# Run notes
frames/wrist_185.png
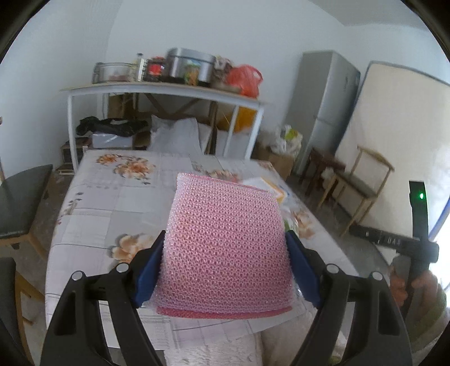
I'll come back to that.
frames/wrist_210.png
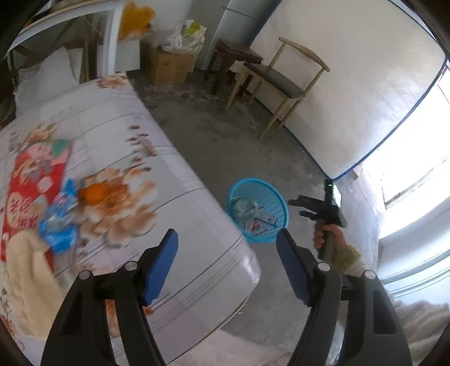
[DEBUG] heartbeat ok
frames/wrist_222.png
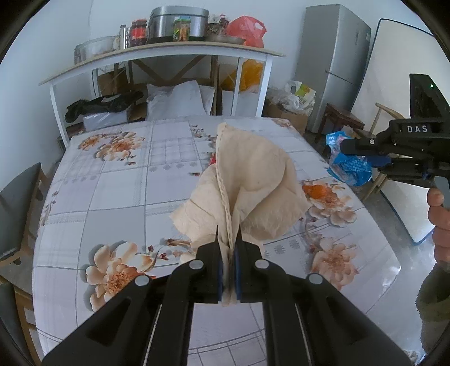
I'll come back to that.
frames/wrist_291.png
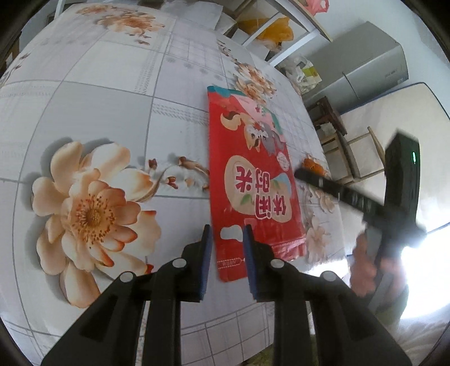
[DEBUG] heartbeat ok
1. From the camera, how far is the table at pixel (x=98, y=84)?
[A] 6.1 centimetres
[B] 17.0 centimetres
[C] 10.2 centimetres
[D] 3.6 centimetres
C
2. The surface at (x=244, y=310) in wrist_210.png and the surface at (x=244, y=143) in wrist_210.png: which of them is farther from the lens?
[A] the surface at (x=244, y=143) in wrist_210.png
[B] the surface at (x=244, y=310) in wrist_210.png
A
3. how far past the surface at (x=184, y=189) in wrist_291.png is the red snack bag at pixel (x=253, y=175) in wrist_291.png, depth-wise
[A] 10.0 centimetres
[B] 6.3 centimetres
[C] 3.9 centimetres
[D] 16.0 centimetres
C
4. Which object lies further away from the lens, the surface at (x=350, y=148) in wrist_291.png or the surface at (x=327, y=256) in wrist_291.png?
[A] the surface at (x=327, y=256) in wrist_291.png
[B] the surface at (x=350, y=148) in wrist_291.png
B
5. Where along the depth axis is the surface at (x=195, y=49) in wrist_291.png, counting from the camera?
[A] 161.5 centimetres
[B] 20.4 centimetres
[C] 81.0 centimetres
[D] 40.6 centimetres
B
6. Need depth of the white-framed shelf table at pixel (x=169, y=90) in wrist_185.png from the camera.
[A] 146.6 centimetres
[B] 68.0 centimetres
B
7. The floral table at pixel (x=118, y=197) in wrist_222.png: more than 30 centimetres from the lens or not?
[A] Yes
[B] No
B
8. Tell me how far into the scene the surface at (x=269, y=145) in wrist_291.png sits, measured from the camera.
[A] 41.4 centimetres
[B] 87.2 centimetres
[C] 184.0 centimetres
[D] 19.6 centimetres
D
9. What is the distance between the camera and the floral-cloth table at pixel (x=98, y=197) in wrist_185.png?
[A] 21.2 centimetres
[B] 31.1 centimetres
B
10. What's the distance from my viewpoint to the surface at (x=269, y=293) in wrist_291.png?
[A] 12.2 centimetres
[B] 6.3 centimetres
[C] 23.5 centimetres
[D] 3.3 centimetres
B
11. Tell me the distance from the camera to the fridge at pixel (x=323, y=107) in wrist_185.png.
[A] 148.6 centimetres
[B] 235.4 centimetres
A
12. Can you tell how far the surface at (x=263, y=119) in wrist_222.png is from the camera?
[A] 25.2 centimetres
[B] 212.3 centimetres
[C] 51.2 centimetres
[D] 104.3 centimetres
C
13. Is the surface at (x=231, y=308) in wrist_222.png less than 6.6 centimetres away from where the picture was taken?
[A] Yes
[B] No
B
